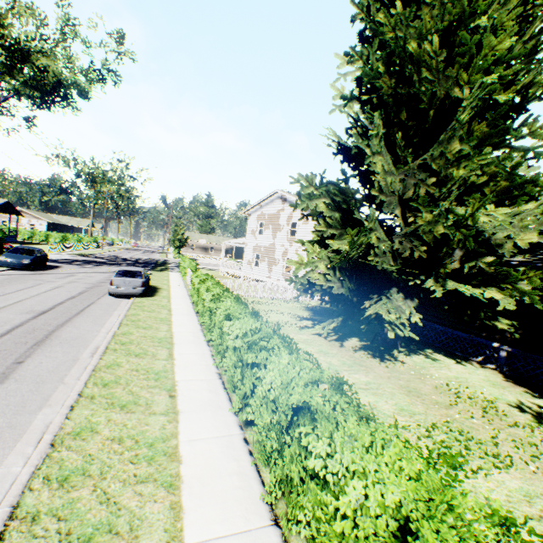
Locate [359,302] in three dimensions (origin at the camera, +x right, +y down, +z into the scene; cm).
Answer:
(412, 145, 1274)

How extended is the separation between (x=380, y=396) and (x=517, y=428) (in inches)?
130

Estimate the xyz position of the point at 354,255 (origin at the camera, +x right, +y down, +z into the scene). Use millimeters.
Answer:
(2952, -560, 9688)

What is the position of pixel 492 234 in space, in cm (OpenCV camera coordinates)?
(755, -126, 927)

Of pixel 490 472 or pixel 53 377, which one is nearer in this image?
pixel 490 472

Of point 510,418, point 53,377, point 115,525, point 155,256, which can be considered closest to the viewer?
point 115,525

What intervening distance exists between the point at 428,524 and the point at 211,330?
26.3 feet

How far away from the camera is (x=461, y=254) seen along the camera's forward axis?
9203 mm

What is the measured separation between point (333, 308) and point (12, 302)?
1882 centimetres

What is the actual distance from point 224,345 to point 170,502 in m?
3.92

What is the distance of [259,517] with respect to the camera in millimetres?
3576

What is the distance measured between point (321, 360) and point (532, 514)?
601 cm

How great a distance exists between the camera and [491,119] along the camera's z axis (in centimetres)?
912

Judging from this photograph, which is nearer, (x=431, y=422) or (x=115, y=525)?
(x=115, y=525)

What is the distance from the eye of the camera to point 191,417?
544cm

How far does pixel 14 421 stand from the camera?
4.87 metres

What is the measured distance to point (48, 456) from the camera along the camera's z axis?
409cm

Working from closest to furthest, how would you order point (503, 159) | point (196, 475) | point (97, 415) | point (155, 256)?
1. point (196, 475)
2. point (97, 415)
3. point (503, 159)
4. point (155, 256)

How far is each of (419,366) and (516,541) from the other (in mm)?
9471

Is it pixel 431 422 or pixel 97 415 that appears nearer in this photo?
pixel 97 415

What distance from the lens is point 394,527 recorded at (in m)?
2.25

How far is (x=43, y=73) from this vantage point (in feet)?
69.6

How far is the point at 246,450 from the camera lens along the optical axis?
4.73 m
